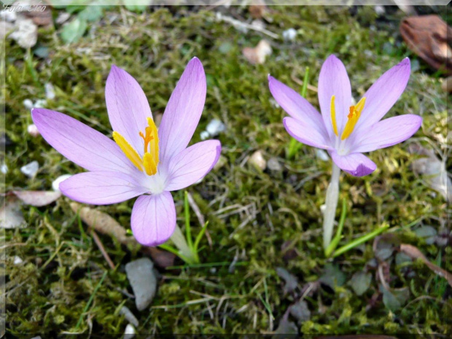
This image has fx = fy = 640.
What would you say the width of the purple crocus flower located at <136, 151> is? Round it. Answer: 5 cm
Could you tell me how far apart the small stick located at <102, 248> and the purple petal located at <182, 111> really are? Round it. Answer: 6 cm
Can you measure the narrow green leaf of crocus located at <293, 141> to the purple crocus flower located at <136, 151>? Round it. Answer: 7 cm
